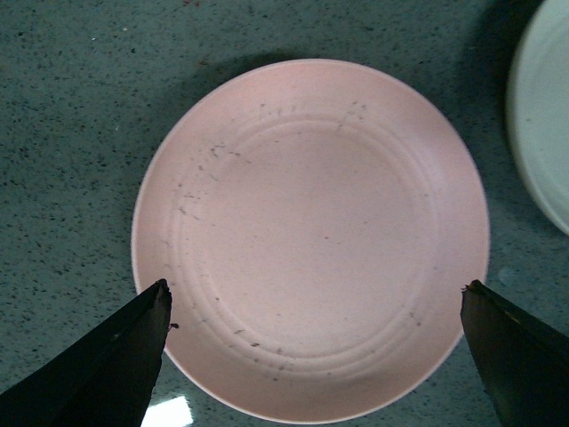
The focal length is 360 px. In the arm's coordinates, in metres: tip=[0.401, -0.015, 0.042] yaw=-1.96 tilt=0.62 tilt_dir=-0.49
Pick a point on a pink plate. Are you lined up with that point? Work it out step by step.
Pink plate: at (311, 215)
Going straight down, the gripper lands at: (278, 268)
Error right in the image ~ 0.021 m
Error up in the image ~ 0.036 m
Image right, in the arm's axes = (cos(yaw), sin(yaw)) = (cos(-1.96), sin(-1.96)) = (-0.379, -0.925)
Image up, in the arm's axes = (-sin(yaw), cos(yaw)) = (0.925, -0.379)
Move = error right * image right + error up * image up = 0.021 * (-0.379, -0.925) + 0.036 * (0.925, -0.379) = (0.025, -0.033) m
Goal = tip + move = (0.401, -0.015) + (0.025, -0.033) = (0.426, -0.048) m
Length of the move = sqrt(0.025**2 + (-0.033)**2) = 0.041 m
Lined up (within 0.02 m)? 0.041 >= 0.02, so no
